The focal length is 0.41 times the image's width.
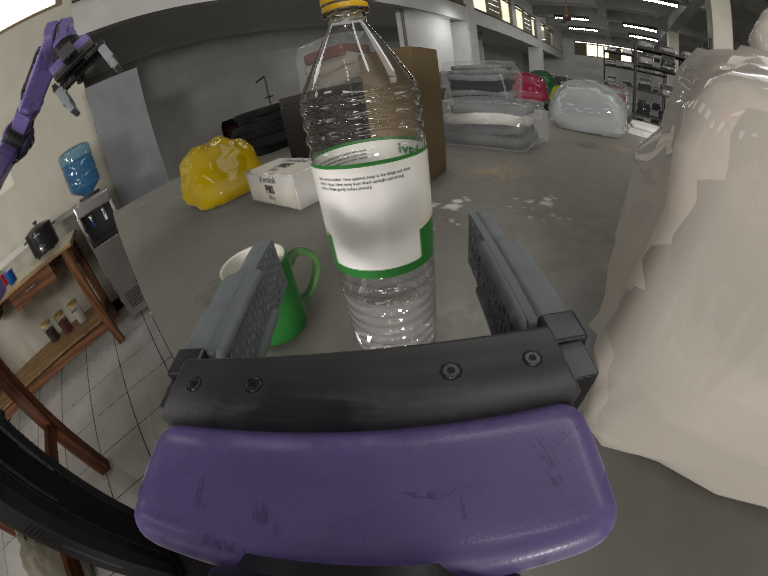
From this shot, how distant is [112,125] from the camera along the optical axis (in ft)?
4.968

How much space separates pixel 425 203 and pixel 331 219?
0.222 ft

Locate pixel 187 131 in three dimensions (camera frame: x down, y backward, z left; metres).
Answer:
(-2.354, -3.666, 2.956)

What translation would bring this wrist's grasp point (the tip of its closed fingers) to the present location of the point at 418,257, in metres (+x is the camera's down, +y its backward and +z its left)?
(-0.004, -0.080, -0.032)

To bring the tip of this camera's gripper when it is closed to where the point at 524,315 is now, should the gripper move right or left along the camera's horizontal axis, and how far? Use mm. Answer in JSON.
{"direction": "right", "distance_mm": 47}

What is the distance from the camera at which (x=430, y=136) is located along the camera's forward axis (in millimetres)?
652

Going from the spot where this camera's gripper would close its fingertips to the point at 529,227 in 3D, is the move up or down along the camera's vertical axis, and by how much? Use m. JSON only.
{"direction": "up", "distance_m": 0.083}

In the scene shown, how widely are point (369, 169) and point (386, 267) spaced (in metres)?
0.073

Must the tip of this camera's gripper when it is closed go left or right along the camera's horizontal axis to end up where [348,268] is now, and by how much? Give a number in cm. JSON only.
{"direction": "left", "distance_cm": 2.1}

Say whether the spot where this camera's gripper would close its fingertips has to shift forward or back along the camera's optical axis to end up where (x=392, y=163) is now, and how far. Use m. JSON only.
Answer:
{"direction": "forward", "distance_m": 0.030}

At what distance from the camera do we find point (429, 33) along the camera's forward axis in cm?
408.5

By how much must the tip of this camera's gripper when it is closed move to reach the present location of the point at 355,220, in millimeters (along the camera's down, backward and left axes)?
(-26, -53, 13)

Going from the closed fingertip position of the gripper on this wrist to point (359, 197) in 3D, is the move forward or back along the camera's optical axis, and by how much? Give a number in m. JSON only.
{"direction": "forward", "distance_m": 0.041}

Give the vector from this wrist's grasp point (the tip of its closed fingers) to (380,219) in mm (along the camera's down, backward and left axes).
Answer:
(-26, -51, -4)

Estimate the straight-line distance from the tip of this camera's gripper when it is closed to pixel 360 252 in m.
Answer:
0.069

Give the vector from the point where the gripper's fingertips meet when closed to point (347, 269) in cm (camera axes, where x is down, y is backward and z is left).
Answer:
(0.5, -8.6, 2.2)

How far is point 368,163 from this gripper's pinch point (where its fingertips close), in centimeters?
6.2

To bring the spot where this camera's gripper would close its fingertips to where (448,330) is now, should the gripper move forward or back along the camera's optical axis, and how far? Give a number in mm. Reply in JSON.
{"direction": "forward", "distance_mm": 180}

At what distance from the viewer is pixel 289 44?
4.268 m
